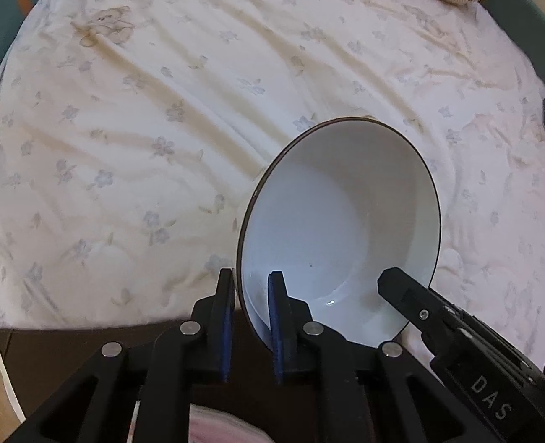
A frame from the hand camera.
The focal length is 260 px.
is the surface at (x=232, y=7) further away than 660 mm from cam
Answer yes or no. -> No.
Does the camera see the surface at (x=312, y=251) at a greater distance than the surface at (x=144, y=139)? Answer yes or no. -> No.
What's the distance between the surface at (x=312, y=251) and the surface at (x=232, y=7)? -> 353 mm.
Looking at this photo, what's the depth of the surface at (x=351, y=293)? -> 157 mm.
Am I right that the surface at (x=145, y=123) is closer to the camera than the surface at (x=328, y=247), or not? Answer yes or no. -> No.
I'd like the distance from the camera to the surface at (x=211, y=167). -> 238 mm.
